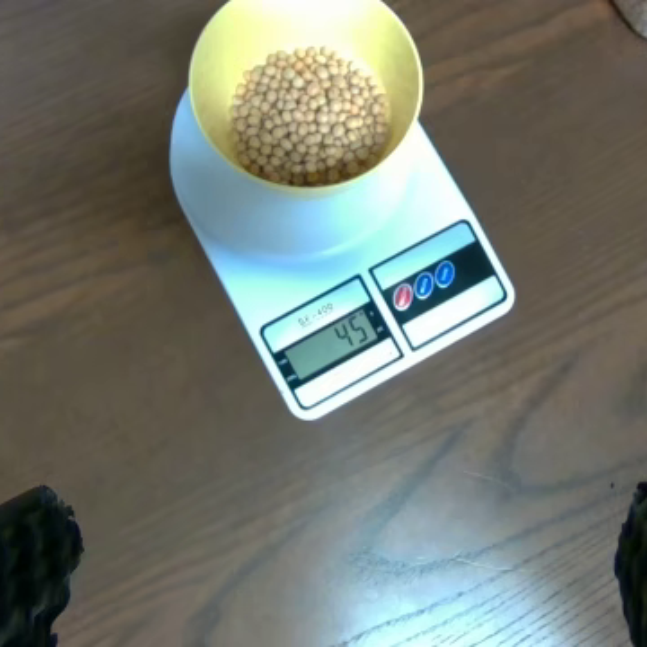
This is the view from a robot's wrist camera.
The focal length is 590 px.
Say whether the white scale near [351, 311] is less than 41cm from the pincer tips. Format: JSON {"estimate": true}
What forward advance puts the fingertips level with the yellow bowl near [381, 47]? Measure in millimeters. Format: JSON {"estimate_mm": 286}
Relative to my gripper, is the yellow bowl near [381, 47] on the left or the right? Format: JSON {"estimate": "right"}
